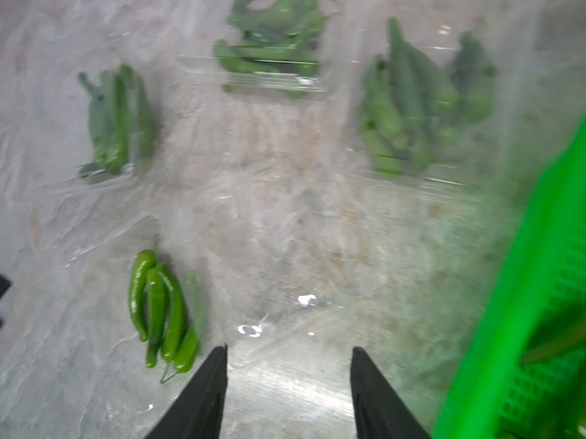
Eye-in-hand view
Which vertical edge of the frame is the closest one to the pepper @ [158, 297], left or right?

Left

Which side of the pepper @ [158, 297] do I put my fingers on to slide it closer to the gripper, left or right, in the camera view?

Left

